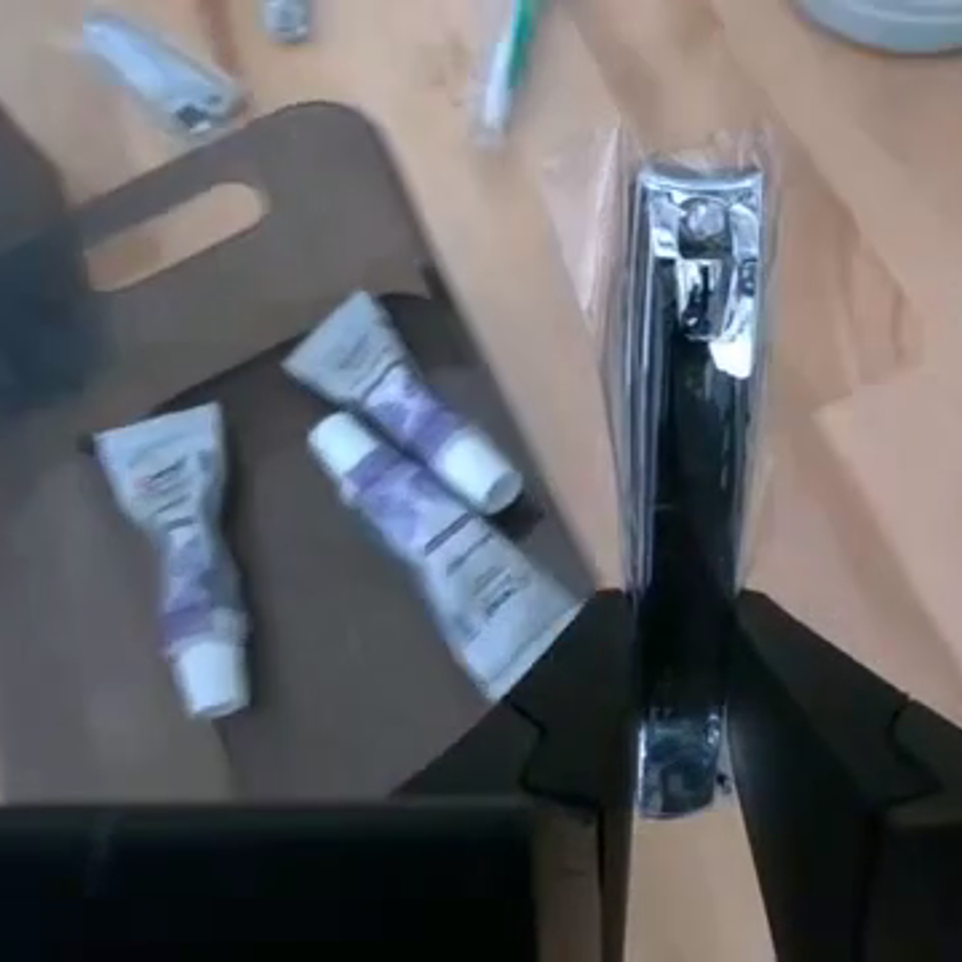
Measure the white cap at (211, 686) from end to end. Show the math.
Physical size ≈ 2.3 cm
Endpoints: (203, 636), (217, 718)
Size in pixels = sqrt((217 - 203)^2 + (718 - 636)^2) = 83 px
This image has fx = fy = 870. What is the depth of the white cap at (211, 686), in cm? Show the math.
Distance from the camera = focal length * physical size / size in pixels = 870 * 2.3 / 83 = 24.1 cm
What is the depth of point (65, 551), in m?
0.283
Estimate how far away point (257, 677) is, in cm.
26.2
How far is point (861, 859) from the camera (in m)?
0.061
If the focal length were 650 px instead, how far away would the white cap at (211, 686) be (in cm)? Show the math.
Distance from the camera = focal length * physical size / size in pixels = 650 * 2.3 / 83 = 18.0 cm
